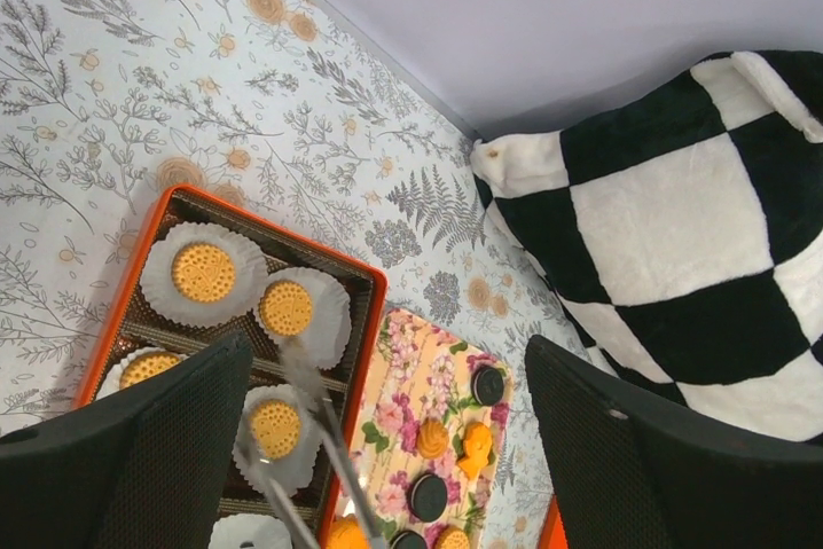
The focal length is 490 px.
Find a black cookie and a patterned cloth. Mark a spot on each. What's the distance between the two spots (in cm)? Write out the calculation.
Black cookie: pixel (429, 491), depth: about 50.5 cm
Patterned cloth: pixel (75, 89), depth: about 36.5 cm
Offset in the image plane: about 45.3 cm
Depth offset = 50.5 - 36.5 = 14.0 cm
Total distance = sqrt(offset in the image plane^2 + depth offset^2) = sqrt(45.3^2 + 14.0^2) = 47.4 cm
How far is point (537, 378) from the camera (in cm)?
13.8
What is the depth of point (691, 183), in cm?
46.8
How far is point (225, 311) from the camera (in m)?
0.402
